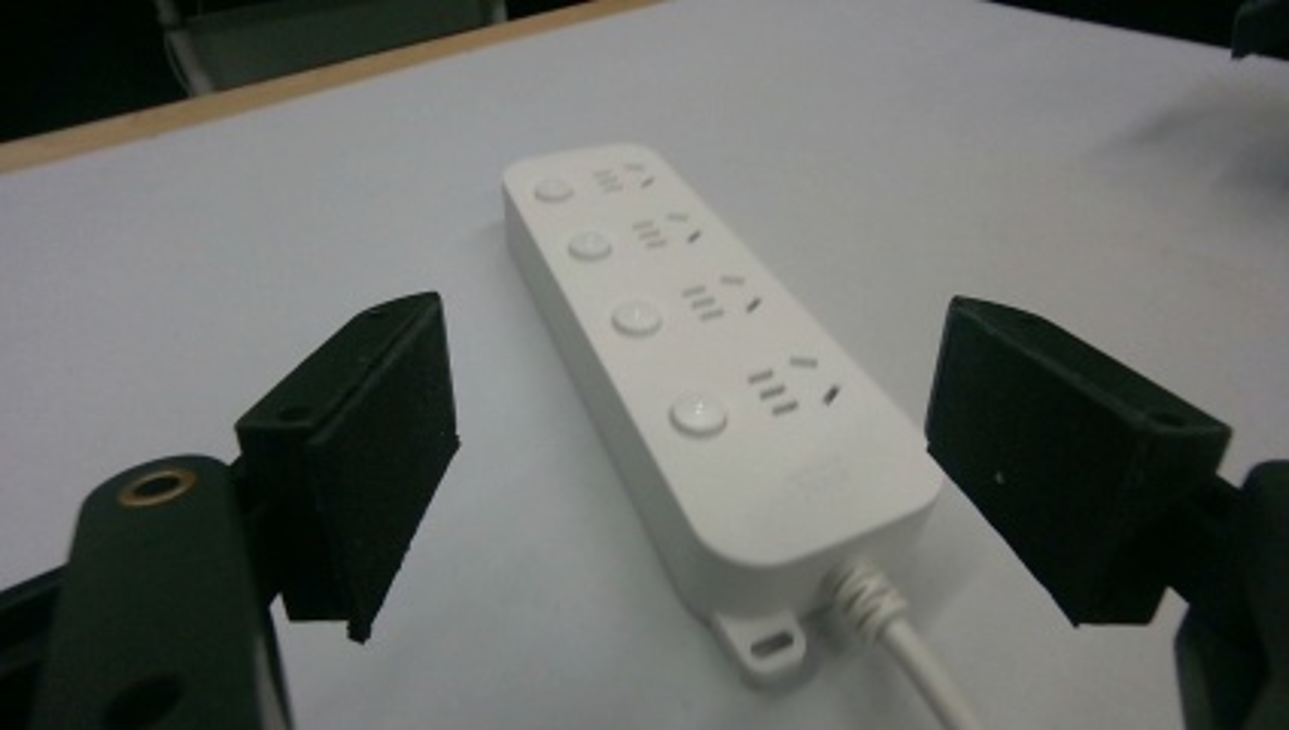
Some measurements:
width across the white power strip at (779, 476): 74 mm
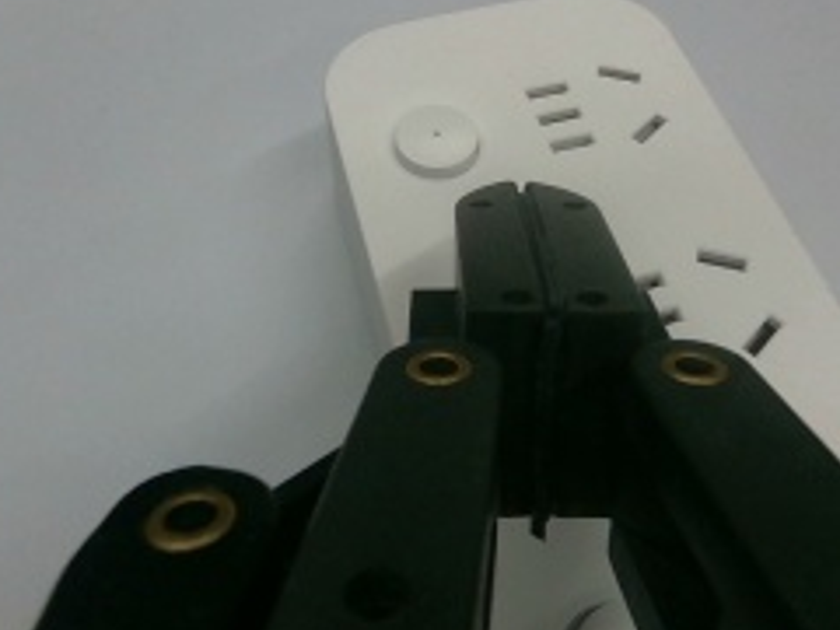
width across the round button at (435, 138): 14 mm
